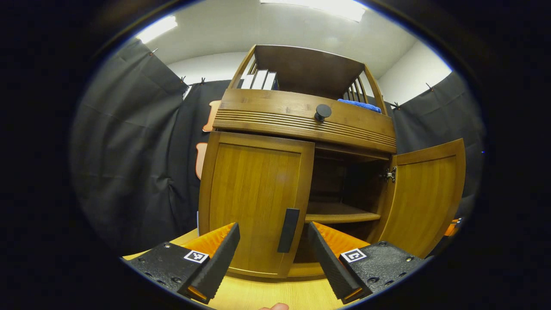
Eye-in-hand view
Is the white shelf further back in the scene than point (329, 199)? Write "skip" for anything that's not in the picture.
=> skip
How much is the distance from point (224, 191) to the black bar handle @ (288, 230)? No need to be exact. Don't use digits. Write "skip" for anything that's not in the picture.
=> Nineteen centimetres
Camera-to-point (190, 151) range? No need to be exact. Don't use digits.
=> Ninety-three centimetres
